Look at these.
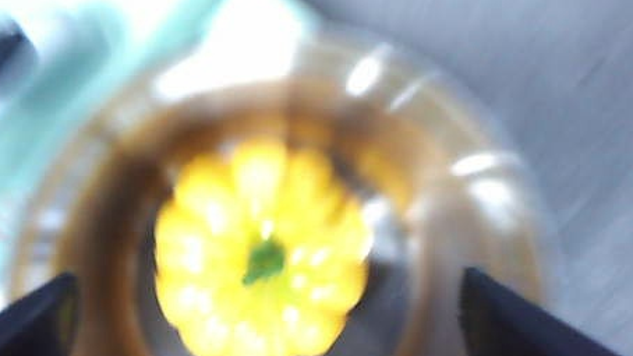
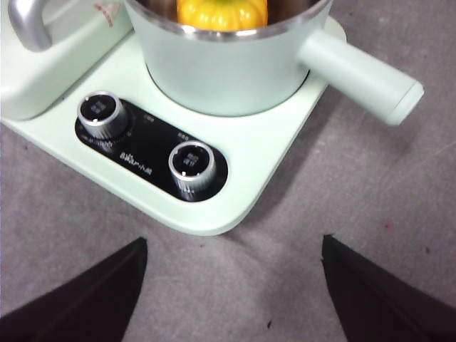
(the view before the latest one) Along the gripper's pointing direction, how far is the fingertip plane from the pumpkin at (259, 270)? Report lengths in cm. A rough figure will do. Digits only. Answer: 7
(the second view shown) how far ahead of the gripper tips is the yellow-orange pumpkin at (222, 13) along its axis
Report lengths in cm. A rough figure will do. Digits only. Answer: 18
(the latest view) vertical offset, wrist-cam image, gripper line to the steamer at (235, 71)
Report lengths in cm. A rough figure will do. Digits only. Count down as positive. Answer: -6
